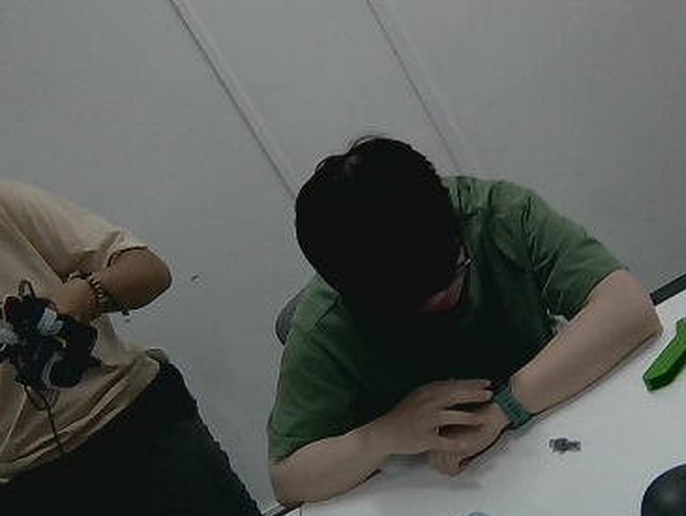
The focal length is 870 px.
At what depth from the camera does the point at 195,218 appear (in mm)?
2368

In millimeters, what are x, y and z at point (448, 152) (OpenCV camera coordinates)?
(287, -283, 2358)

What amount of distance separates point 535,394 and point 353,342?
0.271m

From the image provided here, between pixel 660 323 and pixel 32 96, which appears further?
pixel 32 96

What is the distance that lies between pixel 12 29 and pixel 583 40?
4.695 feet

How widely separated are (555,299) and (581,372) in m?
0.133

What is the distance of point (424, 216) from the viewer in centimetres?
102.6

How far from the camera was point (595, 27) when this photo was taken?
2.295 metres

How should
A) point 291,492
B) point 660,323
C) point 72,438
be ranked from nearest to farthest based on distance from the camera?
point 660,323 < point 291,492 < point 72,438

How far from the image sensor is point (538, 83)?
2.323m

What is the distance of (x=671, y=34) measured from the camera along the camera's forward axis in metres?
2.314

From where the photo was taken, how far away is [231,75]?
7.453 feet

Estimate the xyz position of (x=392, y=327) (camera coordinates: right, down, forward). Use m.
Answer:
(0.070, 0.098, 1.224)

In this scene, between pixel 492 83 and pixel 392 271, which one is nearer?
pixel 392 271

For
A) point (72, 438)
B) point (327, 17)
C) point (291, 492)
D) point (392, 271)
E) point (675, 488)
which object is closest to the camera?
point (675, 488)

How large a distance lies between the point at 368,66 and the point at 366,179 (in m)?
1.325

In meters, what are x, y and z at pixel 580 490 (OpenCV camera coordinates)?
(0.267, 0.262, 0.943)

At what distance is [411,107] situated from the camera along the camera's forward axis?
2321mm

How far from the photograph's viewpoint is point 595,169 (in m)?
2.403

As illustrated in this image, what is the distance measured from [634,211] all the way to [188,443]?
1.501m

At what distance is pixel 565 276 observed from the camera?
1.188 metres

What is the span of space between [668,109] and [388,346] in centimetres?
151.3

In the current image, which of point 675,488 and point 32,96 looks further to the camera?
point 32,96
